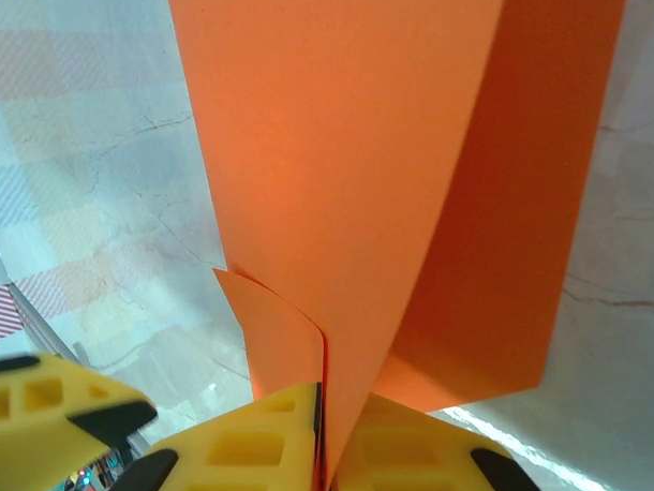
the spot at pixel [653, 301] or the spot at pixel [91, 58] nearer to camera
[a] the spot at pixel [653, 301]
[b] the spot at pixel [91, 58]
a
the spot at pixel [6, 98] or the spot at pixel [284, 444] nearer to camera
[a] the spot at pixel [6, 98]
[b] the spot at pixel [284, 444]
b
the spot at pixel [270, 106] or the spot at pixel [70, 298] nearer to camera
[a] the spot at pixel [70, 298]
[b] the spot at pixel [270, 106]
b
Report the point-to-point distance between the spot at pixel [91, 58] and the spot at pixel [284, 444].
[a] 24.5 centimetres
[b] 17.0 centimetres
b
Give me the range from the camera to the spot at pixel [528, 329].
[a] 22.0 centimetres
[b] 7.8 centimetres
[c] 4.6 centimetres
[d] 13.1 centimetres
b
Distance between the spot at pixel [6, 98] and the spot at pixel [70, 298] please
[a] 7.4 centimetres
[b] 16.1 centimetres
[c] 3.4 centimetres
b
